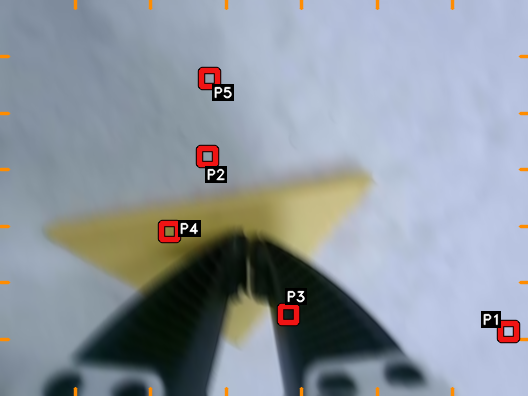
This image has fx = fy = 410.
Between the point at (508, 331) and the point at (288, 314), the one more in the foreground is the point at (288, 314).
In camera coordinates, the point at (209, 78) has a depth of 0.117 m.
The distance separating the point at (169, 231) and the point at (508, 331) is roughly 0.125 m.
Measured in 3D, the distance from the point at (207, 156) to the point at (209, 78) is 0.022 m.
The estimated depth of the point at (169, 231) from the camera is 0.126 m.
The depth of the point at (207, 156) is 0.123 m.
